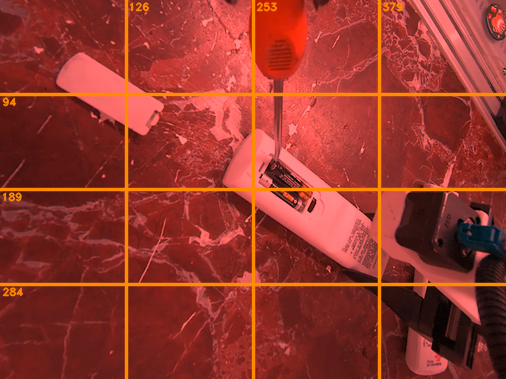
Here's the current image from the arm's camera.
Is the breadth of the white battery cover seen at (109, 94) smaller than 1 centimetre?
no
